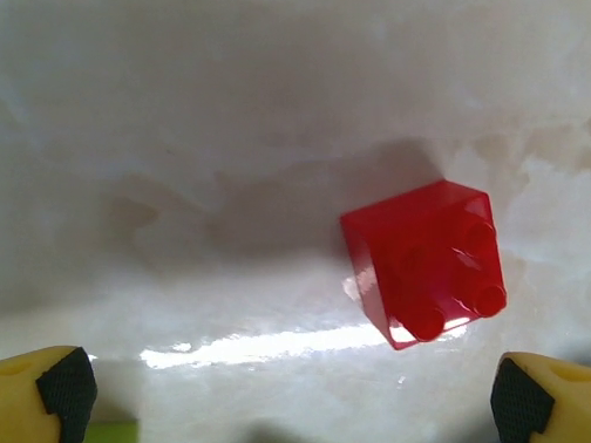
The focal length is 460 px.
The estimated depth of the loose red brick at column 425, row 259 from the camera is 11 centimeters.
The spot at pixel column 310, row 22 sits 11 centimeters from the camera.
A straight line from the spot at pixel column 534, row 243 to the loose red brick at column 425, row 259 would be 5 centimeters long.
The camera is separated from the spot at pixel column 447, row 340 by 14 centimeters.
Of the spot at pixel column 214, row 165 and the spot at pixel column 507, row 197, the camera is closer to the spot at pixel column 214, row 165.
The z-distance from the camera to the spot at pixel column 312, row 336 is 13 centimeters.
